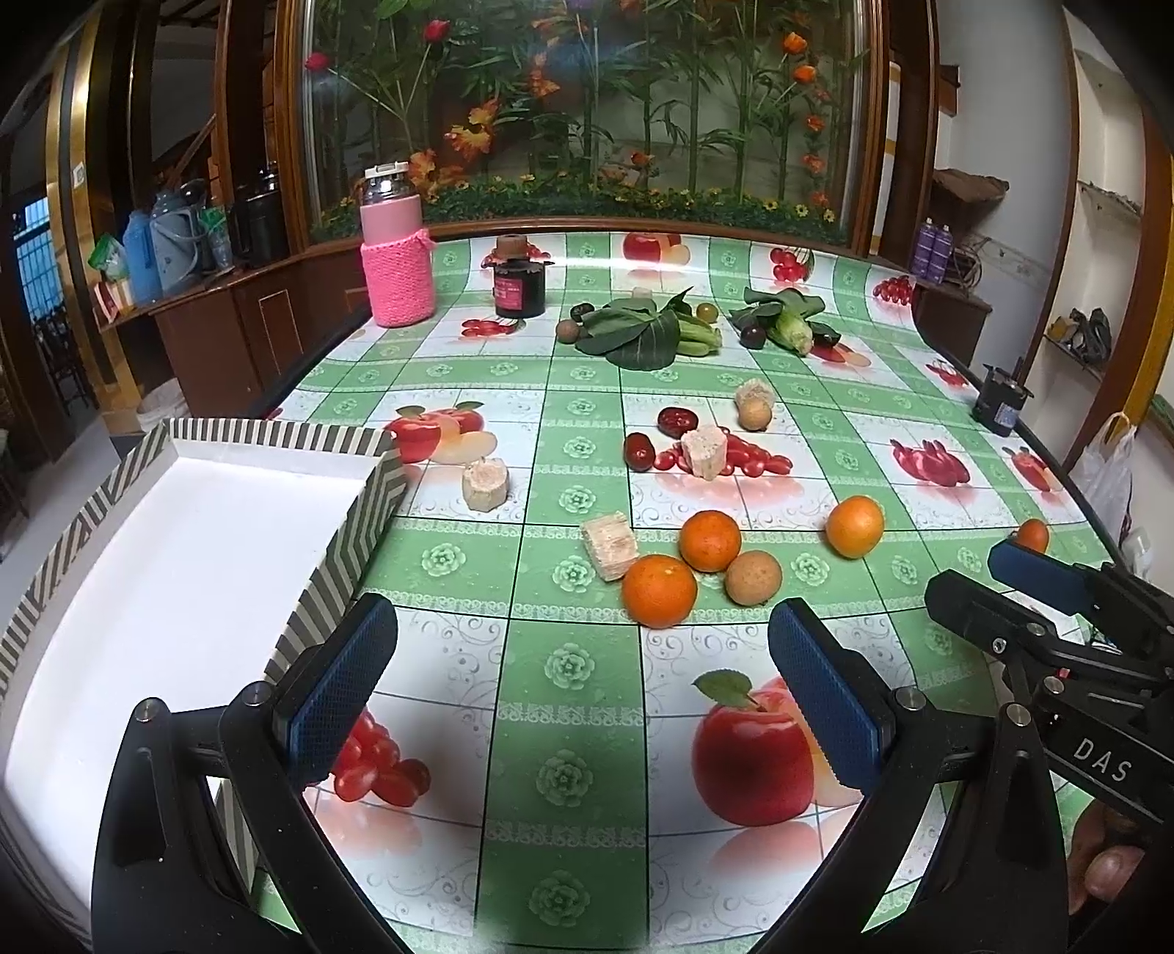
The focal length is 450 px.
A grasp on the orange located at (658, 591) requires a jaw opening of about 3.2cm.
The camera is separated from the brown fruit located at (756, 574) by 19.0cm.
In this image, the depth of the white tray is roughly 21.1cm.
Looking at the dark jar and the orange located at (658, 591), what sits nearer the lens is the orange.
